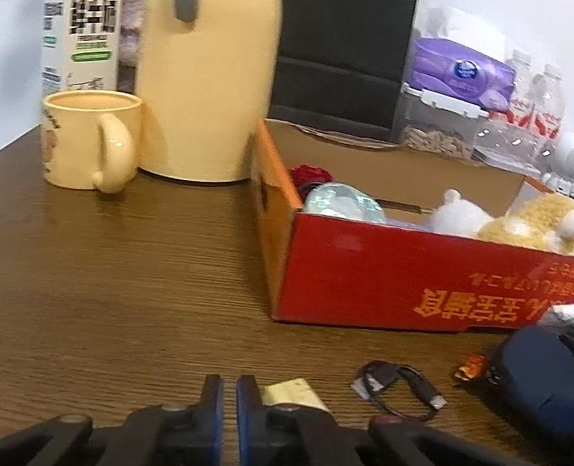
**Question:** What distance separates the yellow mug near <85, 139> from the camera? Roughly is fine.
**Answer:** It's about 15 in away.

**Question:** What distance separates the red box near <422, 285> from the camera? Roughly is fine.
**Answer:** It's about 11 in away.

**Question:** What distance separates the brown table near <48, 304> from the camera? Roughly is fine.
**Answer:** It's about 10 in away.

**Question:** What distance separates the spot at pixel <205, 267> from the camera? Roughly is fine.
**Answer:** It's about 12 in away.

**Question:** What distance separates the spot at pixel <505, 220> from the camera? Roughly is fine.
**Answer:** It's about 12 in away.

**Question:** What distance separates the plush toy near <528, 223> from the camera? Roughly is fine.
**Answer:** It's about 12 in away.

